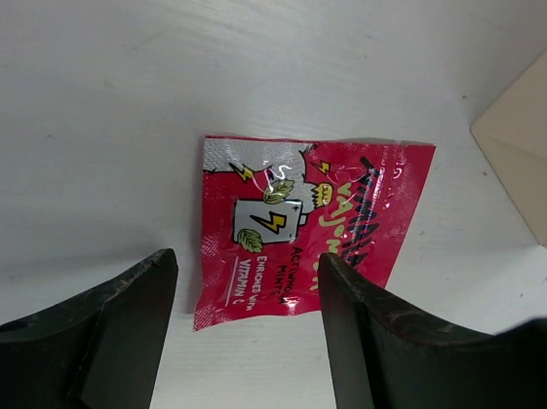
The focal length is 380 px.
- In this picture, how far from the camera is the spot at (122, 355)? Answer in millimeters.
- The depth of the spot at (122, 355) is 93 millimeters.
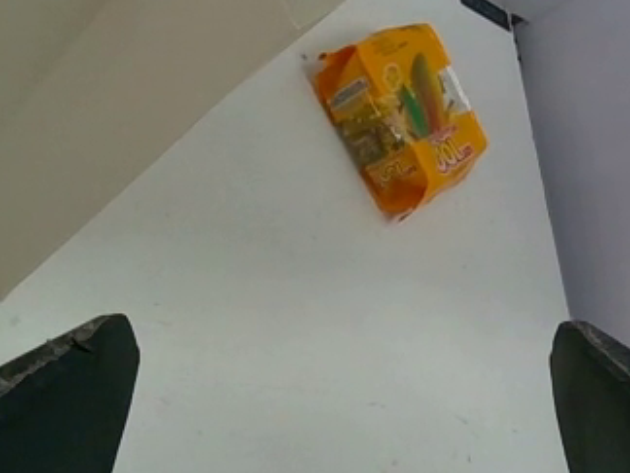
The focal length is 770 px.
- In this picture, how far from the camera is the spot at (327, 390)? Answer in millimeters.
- The depth of the spot at (327, 390) is 616 millimeters.
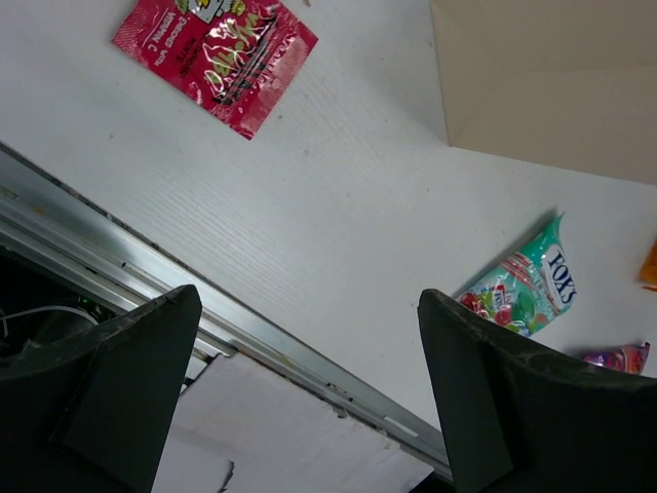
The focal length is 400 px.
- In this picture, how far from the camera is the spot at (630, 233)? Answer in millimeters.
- The depth of the spot at (630, 233) is 500 millimeters.
